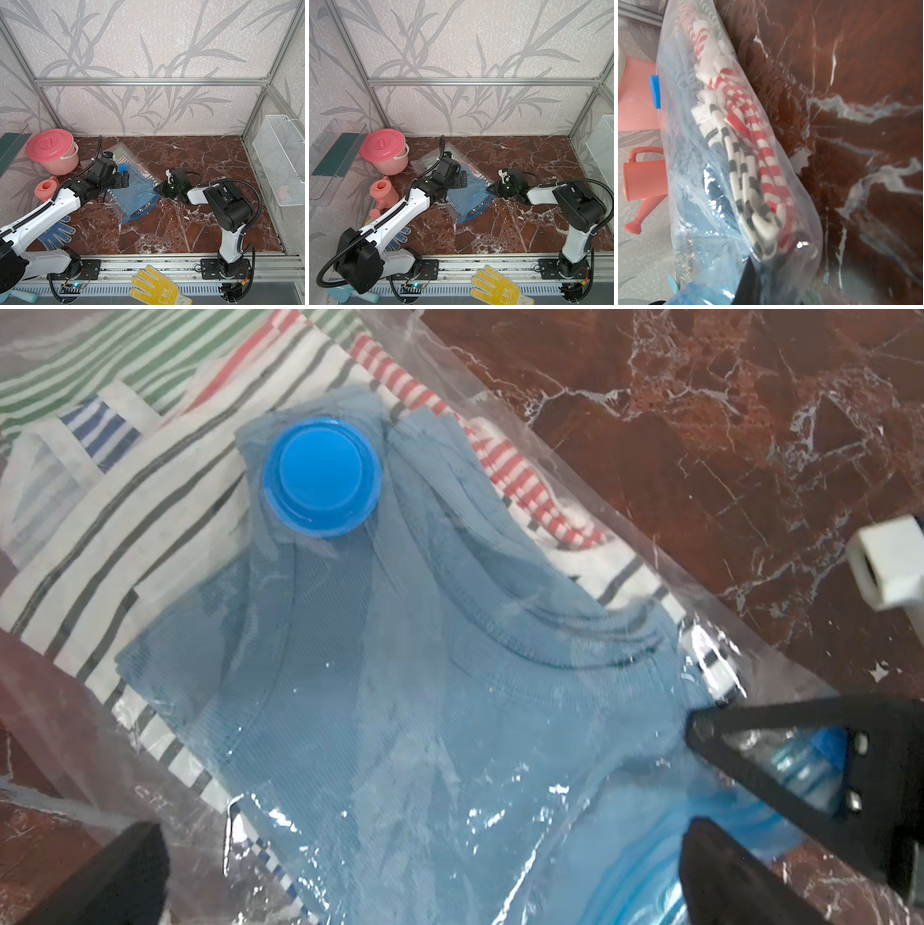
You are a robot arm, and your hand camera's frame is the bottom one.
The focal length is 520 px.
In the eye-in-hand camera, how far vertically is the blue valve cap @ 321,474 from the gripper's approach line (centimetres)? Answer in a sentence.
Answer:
Move 0.8 cm up.
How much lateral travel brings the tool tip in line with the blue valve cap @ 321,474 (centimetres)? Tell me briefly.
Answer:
About 4.4 cm left.
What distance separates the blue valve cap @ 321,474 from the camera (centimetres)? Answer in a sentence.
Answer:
It's about 24.2 cm away.
